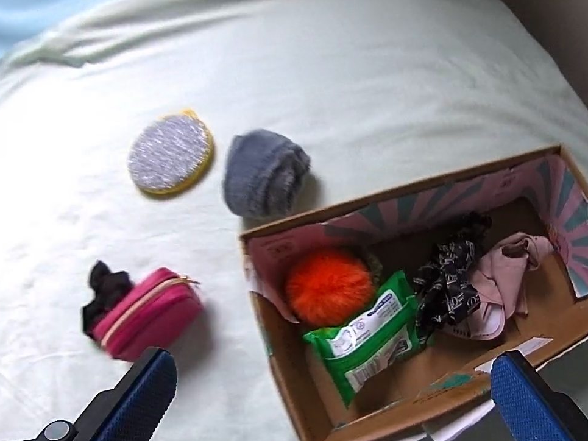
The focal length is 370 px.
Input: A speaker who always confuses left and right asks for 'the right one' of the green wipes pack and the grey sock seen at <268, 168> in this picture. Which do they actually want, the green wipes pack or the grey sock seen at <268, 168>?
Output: The grey sock.
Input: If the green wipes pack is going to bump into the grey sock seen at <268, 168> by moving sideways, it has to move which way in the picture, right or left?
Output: Left.
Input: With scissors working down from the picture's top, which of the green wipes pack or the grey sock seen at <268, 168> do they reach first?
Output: The grey sock.
